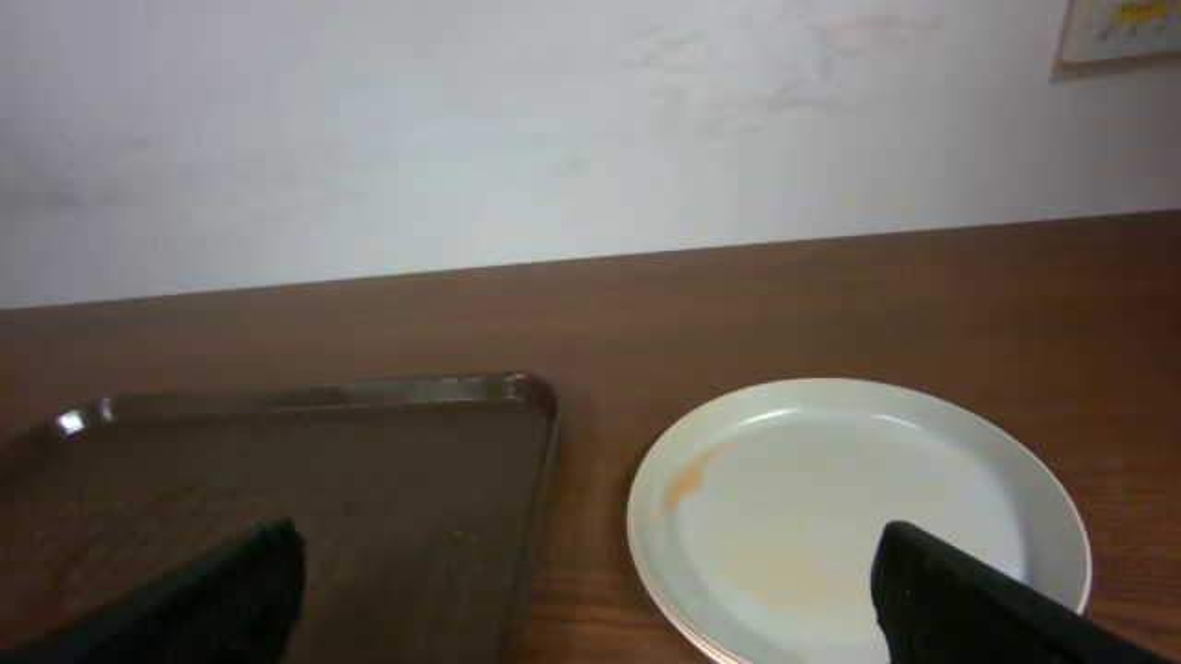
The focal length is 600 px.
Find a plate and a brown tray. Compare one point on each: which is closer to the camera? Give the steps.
Plate: at (809, 460), depth ≈ 32.7 cm
Brown tray: at (399, 462), depth ≈ 38.0 cm
Comparison: 32.7 < 38.0
Answer: plate
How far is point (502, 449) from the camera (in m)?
0.377
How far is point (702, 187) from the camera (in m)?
0.584
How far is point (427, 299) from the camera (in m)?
0.596
